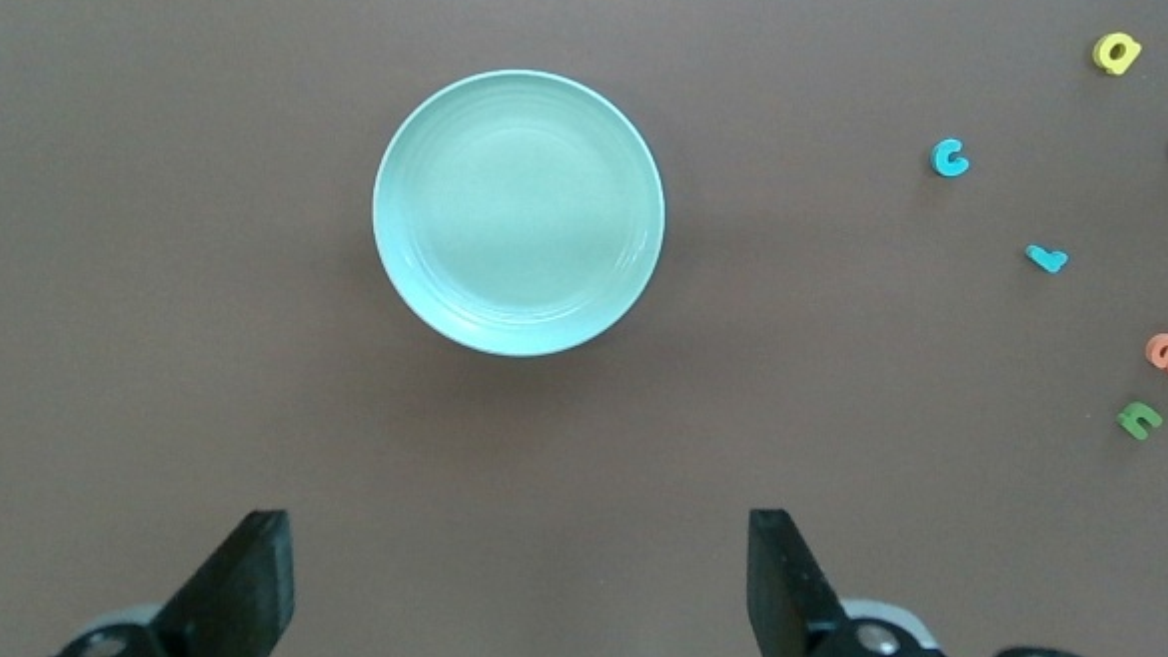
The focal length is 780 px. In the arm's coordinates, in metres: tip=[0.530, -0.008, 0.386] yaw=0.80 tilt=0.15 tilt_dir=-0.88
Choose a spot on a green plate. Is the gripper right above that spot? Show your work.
Green plate: pixel (518, 190)
Where the gripper would land: (564, 194)
Gap right in the picture ~ -0.032 m
Gap up in the picture ~ 0.003 m
Picture right, in the arm's axes = (cos(yaw), sin(yaw)) = (cos(0.80), sin(0.80)) = (0.697, 0.717)
Picture up, in the arm's axes = (-sin(yaw), cos(yaw)) = (-0.717, 0.697)
Move = gap right * picture right + gap up * picture up = -0.032 * (0.697, 0.717) + 0.003 * (-0.717, 0.697) = (-0.024, -0.021) m
Target = tip + move = (0.530, -0.008) + (-0.024, -0.021) = (0.506, -0.029) m
Distance to move = sqrt((-0.024)**2 + (-0.021)**2) = 0.032 m
Lined up (within 0.02 m)? 0.032 >= 0.02, so no
